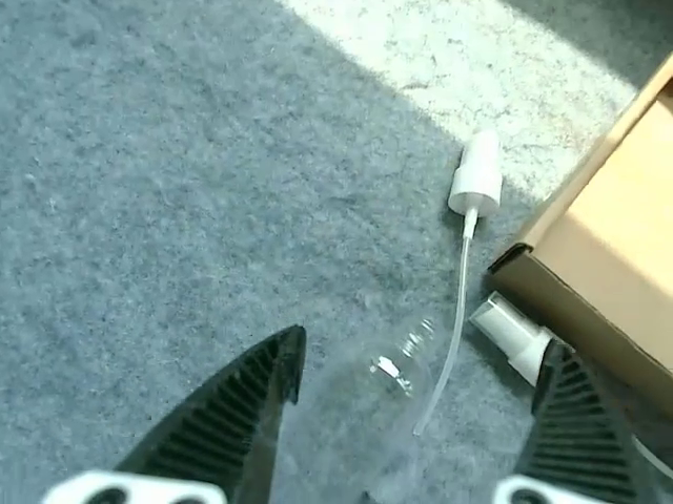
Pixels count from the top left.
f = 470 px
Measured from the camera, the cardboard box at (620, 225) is 0.23 m away.
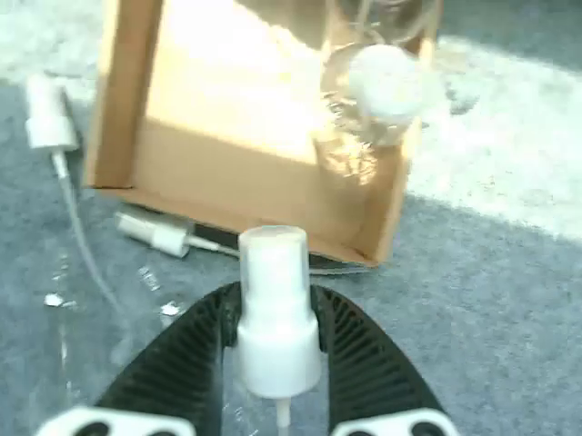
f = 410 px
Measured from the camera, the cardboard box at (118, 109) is 0.21 m away.
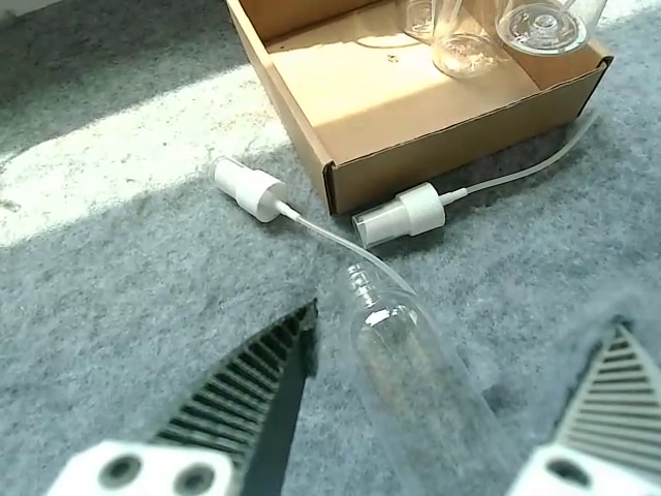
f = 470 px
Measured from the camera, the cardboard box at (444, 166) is 0.25 m away.
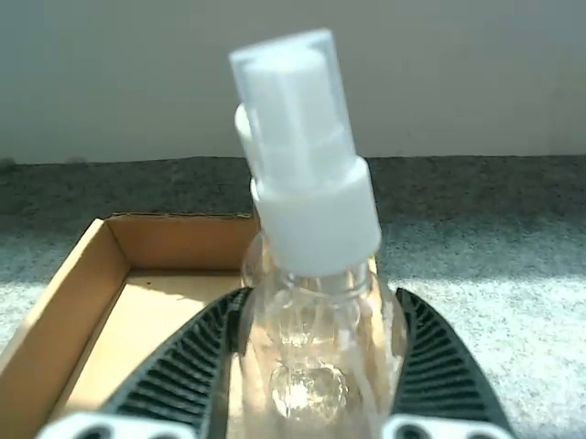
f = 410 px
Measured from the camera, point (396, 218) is 0.29 m away.
